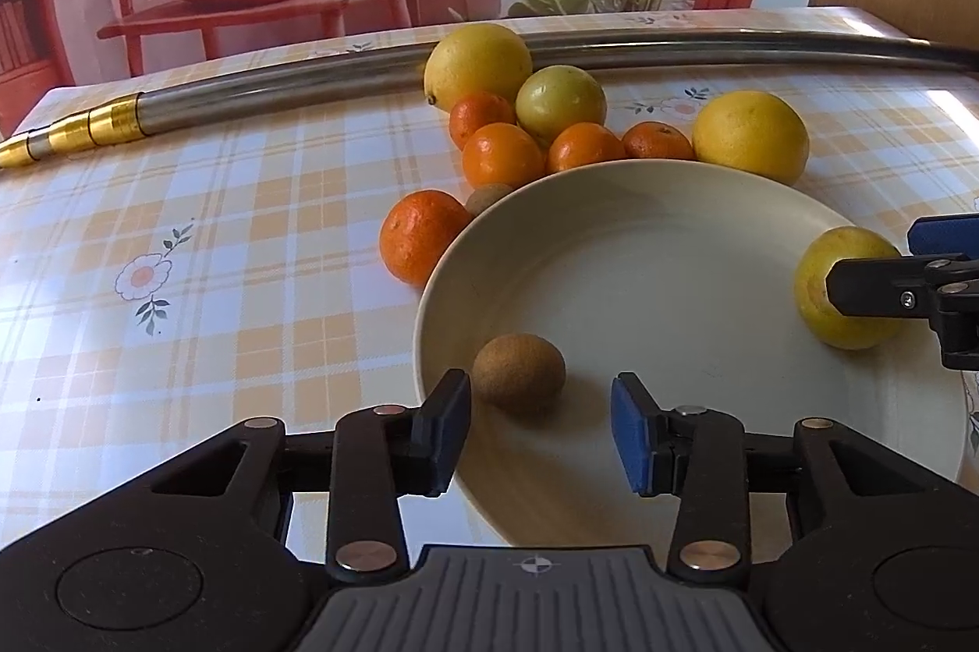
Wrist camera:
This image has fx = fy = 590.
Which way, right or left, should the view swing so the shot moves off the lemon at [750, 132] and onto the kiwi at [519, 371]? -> left
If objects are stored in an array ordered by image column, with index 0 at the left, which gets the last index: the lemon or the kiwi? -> the lemon
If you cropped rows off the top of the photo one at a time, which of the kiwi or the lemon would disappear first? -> the lemon
